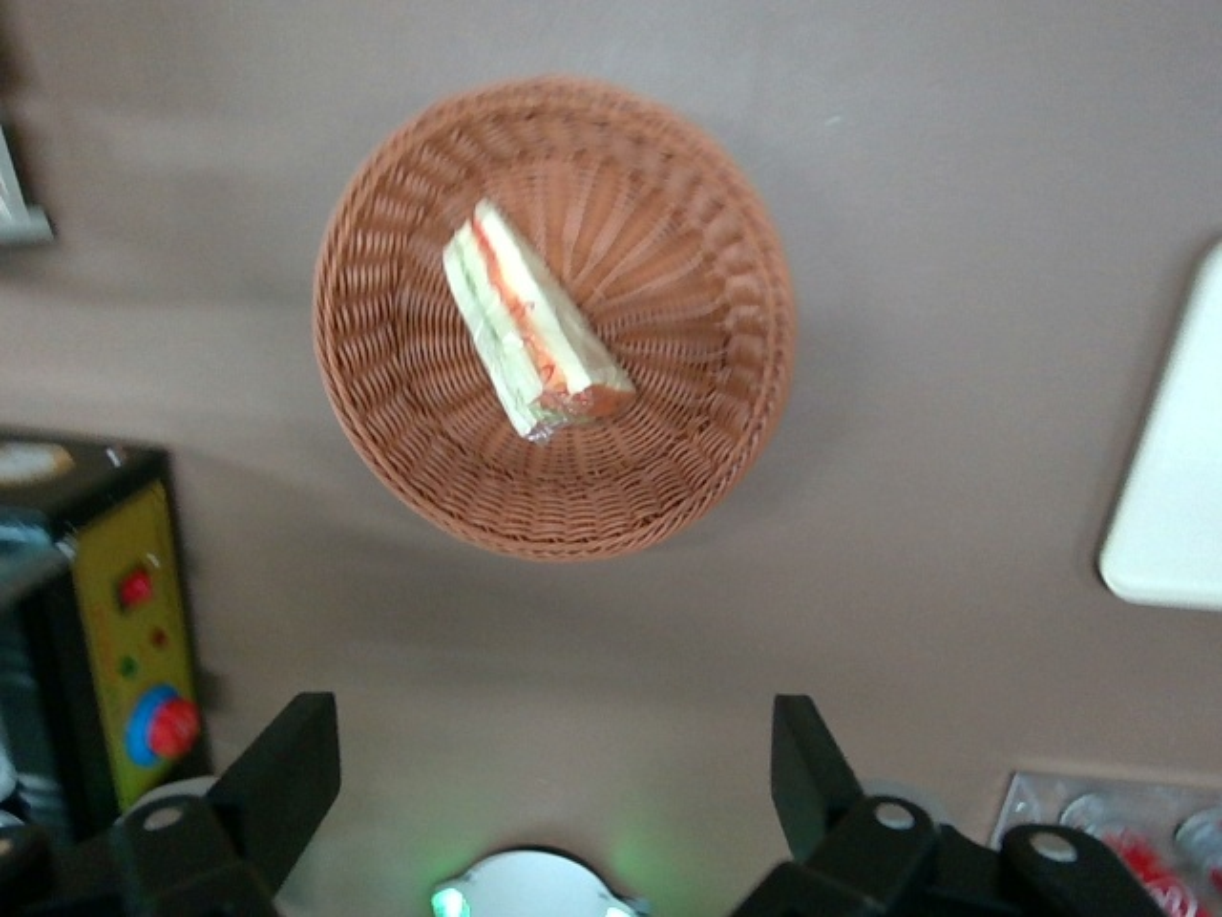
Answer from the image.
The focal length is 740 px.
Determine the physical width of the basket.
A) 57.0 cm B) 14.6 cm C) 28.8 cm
C
